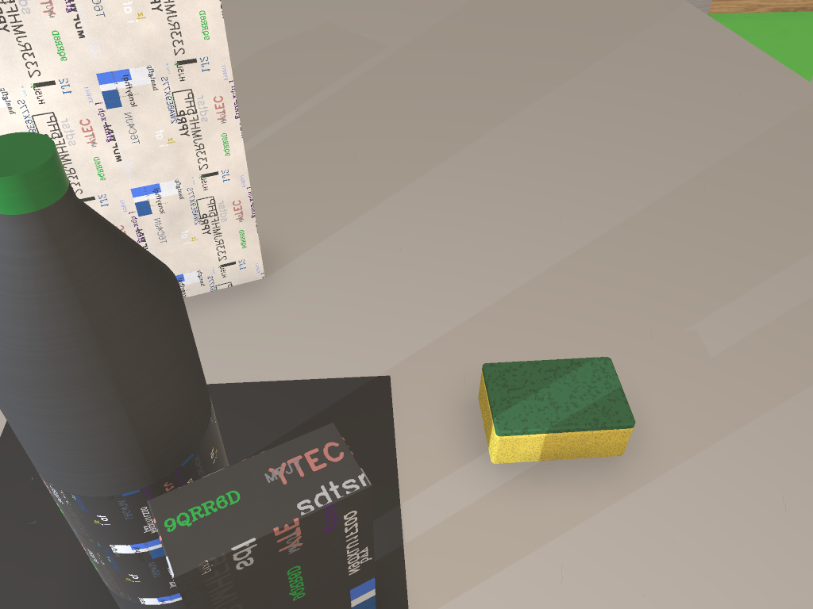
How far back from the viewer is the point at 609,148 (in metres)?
0.853

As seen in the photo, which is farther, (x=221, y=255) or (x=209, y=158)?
(x=221, y=255)

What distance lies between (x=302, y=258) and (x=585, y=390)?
1.005ft

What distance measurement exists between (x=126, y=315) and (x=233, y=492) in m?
0.088

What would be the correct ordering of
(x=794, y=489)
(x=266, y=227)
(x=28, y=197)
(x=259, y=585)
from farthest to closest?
(x=266, y=227) → (x=794, y=489) → (x=259, y=585) → (x=28, y=197)

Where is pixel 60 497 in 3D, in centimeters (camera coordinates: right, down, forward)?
(-16.5, 9.2, 34.4)

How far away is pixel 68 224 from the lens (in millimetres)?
271

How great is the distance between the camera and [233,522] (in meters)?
0.301

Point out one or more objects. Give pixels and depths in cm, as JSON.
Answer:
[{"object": "sponge", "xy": [554, 410], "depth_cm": 51.9}]

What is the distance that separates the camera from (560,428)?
1.667ft

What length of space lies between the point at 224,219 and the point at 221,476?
1.124 feet

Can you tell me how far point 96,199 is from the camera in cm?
55.9

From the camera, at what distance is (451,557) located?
1.576 feet

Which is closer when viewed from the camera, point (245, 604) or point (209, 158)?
point (245, 604)

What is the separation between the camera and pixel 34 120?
0.503 metres

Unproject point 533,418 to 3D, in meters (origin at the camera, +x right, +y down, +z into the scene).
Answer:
(0.090, 0.081, 0.514)

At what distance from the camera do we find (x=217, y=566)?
0.967 ft

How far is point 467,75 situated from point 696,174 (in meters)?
0.338
